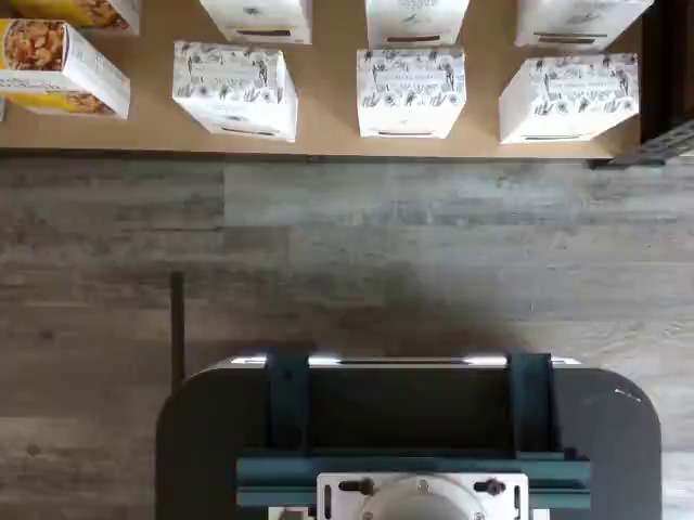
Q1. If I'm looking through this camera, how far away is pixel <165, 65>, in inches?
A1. approximately 36.7 inches

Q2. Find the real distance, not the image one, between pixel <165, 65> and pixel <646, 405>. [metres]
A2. approximately 0.755 metres

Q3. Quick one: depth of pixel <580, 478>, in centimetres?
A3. approximately 56.0 centimetres

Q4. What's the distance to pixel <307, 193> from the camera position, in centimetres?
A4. approximately 99.3 centimetres

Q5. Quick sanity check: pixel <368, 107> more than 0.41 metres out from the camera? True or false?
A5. true

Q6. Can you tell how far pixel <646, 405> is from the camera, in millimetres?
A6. approximately 626 millimetres

